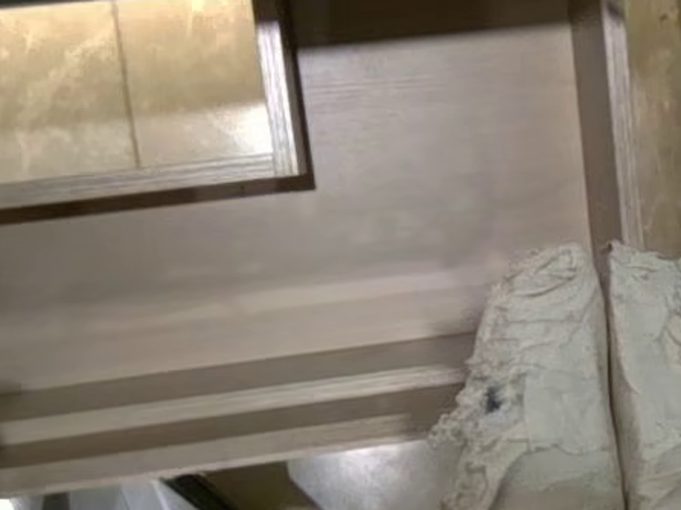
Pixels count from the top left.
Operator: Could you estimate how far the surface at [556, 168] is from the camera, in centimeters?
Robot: The depth is 89.6 cm.
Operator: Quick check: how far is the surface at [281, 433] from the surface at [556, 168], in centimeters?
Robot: Close to 35.5 cm.
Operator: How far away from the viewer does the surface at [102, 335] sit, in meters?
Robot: Maybe 0.920 m.
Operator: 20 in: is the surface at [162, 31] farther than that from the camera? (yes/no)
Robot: yes
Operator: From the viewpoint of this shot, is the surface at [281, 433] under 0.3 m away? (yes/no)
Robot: no
